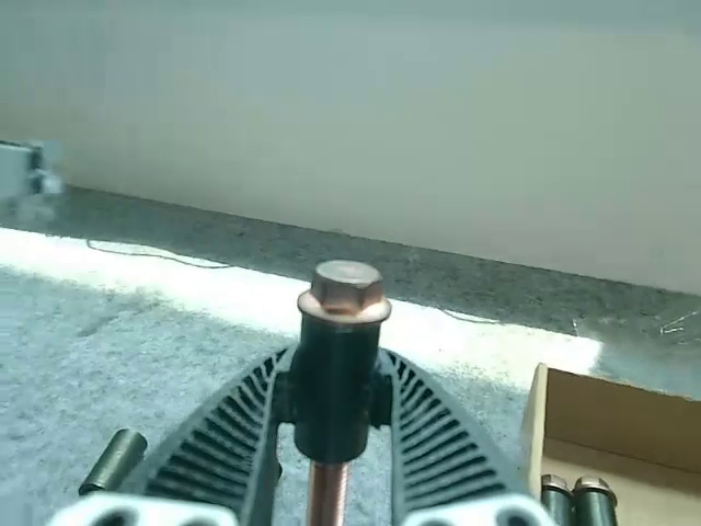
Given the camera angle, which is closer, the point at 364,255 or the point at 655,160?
the point at 655,160

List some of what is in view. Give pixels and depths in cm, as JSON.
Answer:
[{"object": "short black cylindrical sleeve", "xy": [331, 409], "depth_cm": 11.2}, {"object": "copper-coloured hex-headed bolt", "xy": [346, 289], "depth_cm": 10.4}]

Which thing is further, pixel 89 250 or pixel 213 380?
pixel 89 250

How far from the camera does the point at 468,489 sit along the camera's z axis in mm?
80

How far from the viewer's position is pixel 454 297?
0.415 meters

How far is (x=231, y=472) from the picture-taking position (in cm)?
8.4

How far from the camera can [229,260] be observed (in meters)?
0.458

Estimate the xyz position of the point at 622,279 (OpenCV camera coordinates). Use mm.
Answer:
(234, 15, 447)

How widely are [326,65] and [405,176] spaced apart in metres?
0.123

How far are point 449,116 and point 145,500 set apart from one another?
409 mm

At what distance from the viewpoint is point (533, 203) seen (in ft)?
1.452

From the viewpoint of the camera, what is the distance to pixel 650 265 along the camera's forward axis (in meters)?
0.434

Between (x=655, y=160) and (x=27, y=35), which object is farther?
(x=27, y=35)

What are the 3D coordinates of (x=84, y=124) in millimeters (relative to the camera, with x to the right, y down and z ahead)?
(-319, -160, 568)

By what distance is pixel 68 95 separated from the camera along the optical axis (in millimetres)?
558

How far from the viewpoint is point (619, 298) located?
1.390 feet

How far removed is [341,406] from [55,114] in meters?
0.619

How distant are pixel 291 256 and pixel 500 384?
231 mm
